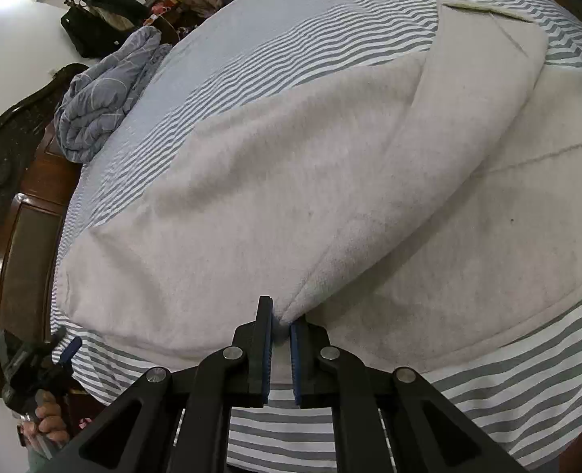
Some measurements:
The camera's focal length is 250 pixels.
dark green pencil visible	0.
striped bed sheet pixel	(x=262, y=48)
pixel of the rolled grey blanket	(x=109, y=101)
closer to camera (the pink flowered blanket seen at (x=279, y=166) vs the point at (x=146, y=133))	Can't see any pink flowered blanket.
